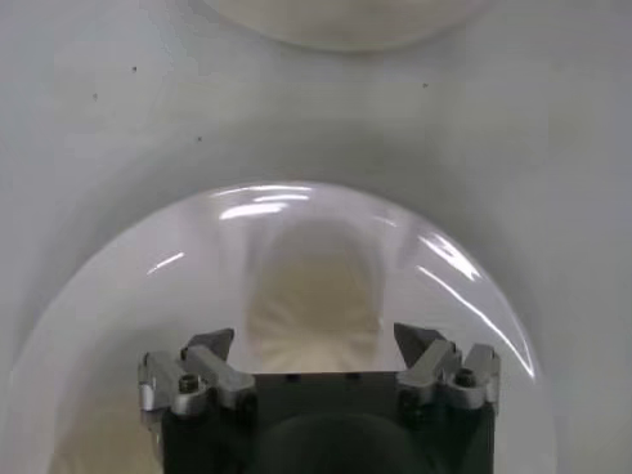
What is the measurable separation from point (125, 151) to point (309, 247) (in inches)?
5.18

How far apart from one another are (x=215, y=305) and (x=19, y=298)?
12.0cm

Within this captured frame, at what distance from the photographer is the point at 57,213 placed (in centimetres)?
25.8

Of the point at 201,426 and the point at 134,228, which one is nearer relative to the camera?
the point at 201,426

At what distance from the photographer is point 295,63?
0.282 meters

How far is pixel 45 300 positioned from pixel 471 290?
263 mm

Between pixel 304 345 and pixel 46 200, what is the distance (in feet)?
0.604

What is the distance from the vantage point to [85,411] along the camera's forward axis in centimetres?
24.2

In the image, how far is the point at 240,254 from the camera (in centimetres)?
25.7

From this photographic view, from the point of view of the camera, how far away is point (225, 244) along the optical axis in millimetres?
254

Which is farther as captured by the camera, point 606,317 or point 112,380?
point 606,317

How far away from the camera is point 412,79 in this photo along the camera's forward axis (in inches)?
11.41

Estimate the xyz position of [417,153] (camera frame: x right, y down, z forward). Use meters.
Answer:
(0.068, -0.055, 0.286)

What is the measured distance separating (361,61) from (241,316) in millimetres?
185

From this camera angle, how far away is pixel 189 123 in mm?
271

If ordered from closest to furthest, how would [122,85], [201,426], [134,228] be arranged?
[201,426]
[134,228]
[122,85]

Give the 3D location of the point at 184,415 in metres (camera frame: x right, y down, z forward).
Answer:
(-0.044, 0.060, 0.140)

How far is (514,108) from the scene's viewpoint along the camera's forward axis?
296 mm

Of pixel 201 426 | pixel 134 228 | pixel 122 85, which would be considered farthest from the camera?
pixel 122 85

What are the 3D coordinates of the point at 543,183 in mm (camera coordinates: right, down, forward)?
(156, -37, 295)

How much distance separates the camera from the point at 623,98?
306 millimetres

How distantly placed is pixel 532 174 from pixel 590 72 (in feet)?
0.286
